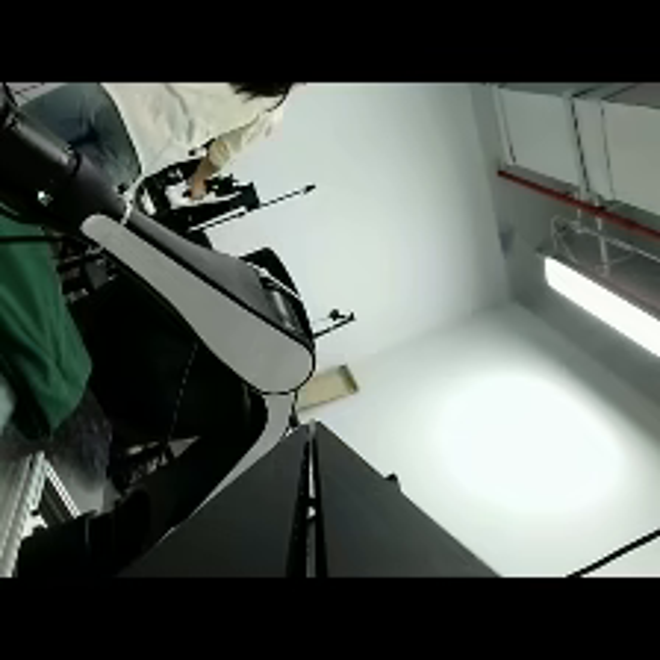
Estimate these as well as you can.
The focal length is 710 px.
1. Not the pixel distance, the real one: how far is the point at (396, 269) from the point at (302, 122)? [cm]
approximately 123.0 centimeters
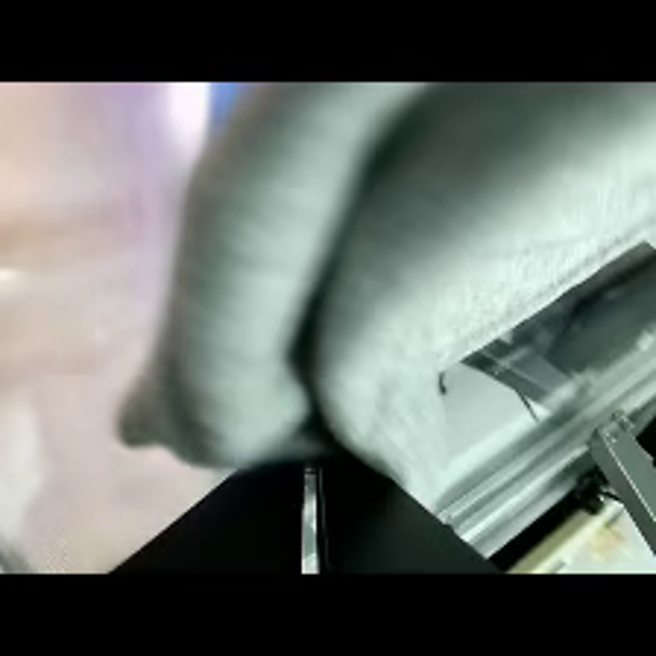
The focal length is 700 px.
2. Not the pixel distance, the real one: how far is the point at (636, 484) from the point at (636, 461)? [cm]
approximately 1.7 centimeters
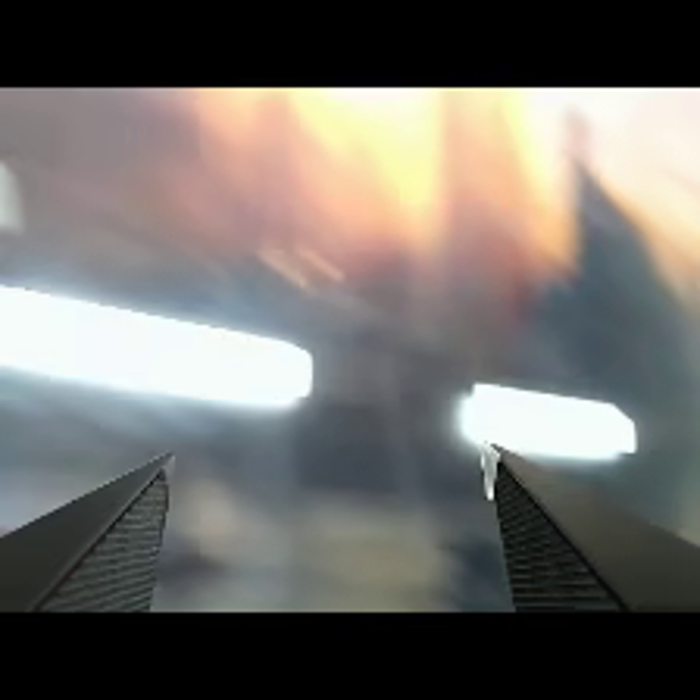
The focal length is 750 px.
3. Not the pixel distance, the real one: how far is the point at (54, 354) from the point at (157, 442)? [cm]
approximately 6.7 centimeters
